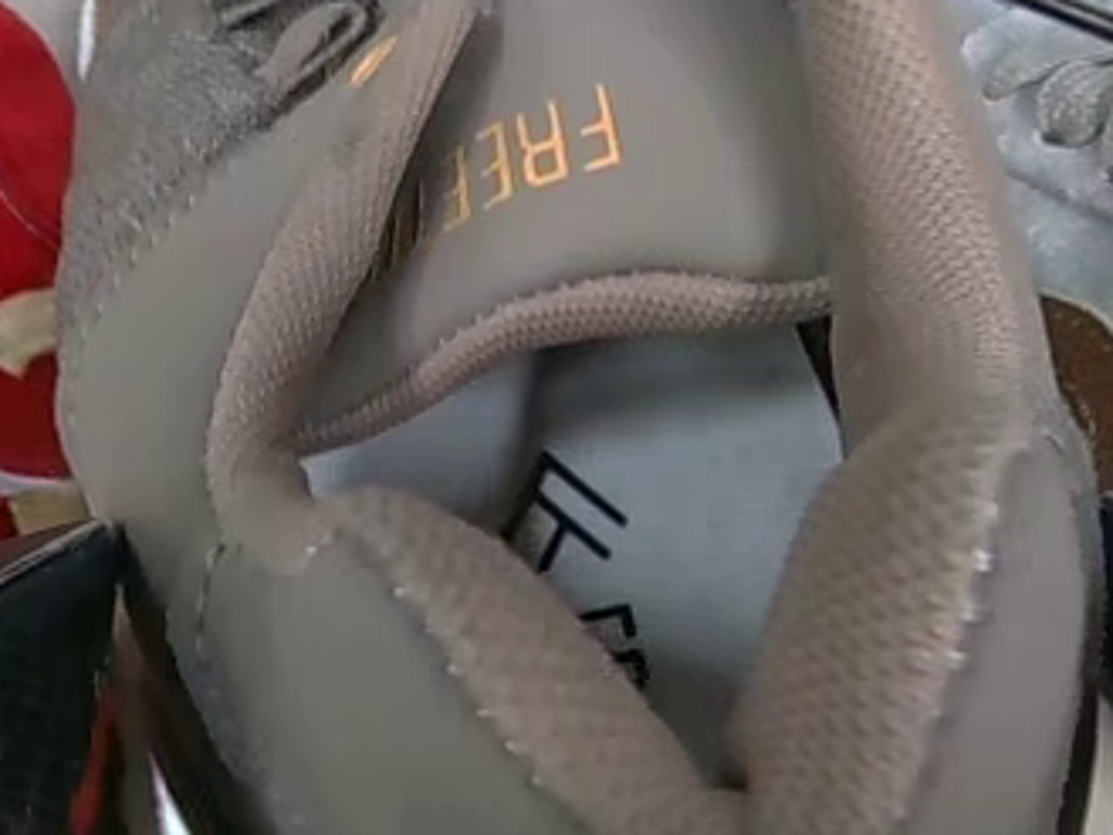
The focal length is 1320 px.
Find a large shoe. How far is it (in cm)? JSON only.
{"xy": [620, 711], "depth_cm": 6.3}
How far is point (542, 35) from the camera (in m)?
0.095
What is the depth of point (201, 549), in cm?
8.7
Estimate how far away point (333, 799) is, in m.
0.071
